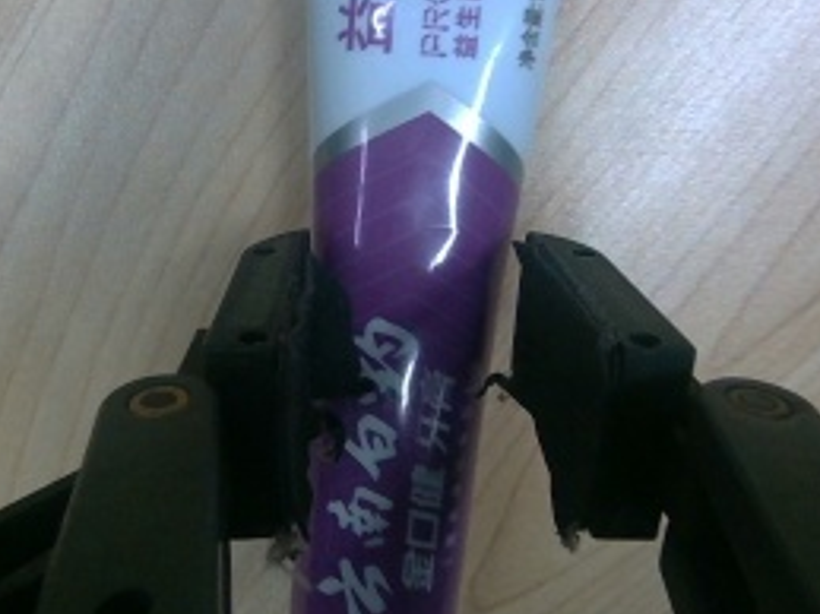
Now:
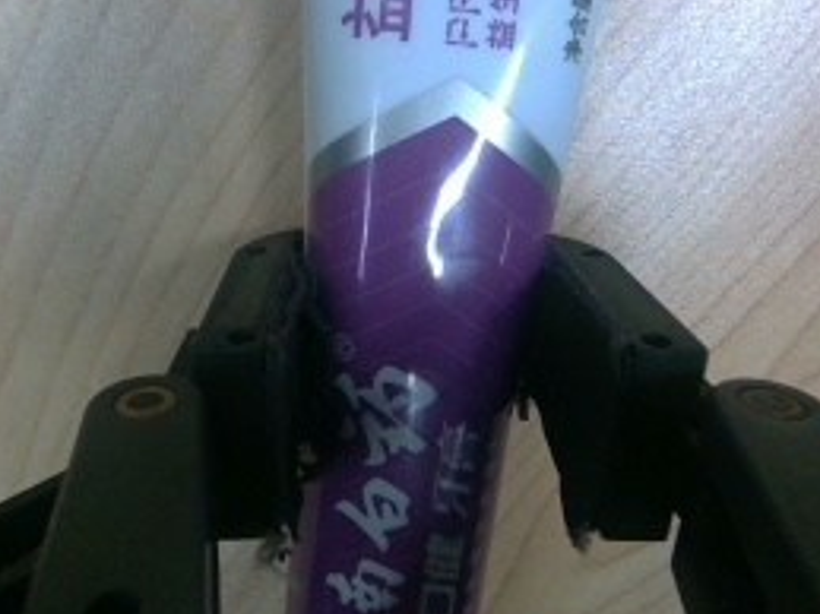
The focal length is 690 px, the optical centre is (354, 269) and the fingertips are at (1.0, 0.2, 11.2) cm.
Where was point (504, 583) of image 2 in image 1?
[495, 536]
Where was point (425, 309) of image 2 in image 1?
[409, 269]
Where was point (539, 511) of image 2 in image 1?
[523, 468]
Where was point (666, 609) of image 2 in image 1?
[649, 589]
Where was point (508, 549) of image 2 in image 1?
[496, 503]
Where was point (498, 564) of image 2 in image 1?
[488, 517]
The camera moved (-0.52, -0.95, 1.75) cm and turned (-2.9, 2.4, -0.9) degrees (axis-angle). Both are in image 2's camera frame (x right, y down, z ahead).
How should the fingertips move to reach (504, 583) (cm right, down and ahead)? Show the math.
Match in image 1: (495, 536)
Lens distortion: small
Without the rotation = (495, 536) rotated by (2.9, -2.4, 0.9) degrees = (459, 497)
Shift in y = 497 - 583 = -86 px
Pixels from centre = 497 - 269 = 228 px
Depth = (focal length · move down - pixels from centre · move ahead) / shift = (690 · (-0.95) - 228 · 1.75) / (-86) = (-655.5 - 399) / (-86) = -1054.5 / (-86) = 12.3 cm
Right of the camera = (x - centre x) · depth / focal length = (504 - 354) · 12.3 / 690 = 2.7 cm
Down from the camera = (y - centre y) · depth / focal length = (583 - 269) · 12.3 / 690 = 5.6 cm
Offset = (right, down, depth) - fingertips = (2.7, 5.6, 12.3) - (1.0, 0.2, 11.2) = (1.7, 5.4, 1.1) cm
Between the fingers? no
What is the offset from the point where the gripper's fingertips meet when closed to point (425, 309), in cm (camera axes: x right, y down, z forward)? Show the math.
Match in image 1: (409, 269)
Lens distortion: small
Without the rotation = (409, 269) rotated by (2.9, -2.4, 0.9) degrees = (380, 235)
Shift in y = 235 - 309 = -74 px
Pixels from centre = 235 - 269 = -34 px
Depth = (focal length · move down - pixels from centre · move ahead) / shift = (690 · (-0.95) - (-34) · 1.75) / (-74) = (-655.5 - (-59.5)) / (-74) = -596 / (-74) = 8.1 cm
Right of the camera = (x - centre x) · depth / focal length = (425 - 354) · 8.1 / 690 = 0.8 cm
Down from the camera = (y - centre y) · depth / focal length = (309 - 269) · 8.1 / 690 = 0.5 cm
Offset = (right, down, depth) - fingertips = (0.8, 0.5, 8.1) - (1.0, 0.2, 11.2) = (-0.2, 0.3, -3.1) cm
Between the fingers? maybe
